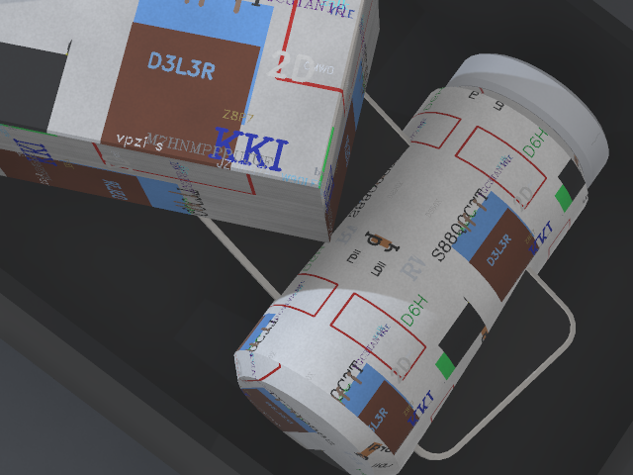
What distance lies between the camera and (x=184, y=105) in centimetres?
50.7

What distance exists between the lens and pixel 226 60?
0.510m

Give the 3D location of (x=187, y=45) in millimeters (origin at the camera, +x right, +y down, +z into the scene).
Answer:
(-39, -58, 512)

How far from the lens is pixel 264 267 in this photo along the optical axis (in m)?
0.567

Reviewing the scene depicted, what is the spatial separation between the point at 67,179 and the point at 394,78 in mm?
141

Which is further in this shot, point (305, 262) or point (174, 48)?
point (305, 262)

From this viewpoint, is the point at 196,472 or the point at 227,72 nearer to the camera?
the point at 227,72

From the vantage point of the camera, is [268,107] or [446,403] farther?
[446,403]

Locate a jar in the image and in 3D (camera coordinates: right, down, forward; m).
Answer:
(423,265), at (0.034, 0.009, 0.549)

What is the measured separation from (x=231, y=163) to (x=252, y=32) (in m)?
0.042

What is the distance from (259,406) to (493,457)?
0.292 ft

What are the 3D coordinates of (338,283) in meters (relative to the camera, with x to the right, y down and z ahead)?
(0.007, 0.015, 0.550)

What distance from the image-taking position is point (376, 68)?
634 millimetres

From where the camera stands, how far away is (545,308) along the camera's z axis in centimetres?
56.8

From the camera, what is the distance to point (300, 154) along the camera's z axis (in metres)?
0.501

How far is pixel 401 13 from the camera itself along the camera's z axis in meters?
0.641

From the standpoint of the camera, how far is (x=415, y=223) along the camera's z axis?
55.4 centimetres

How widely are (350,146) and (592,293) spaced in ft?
0.406
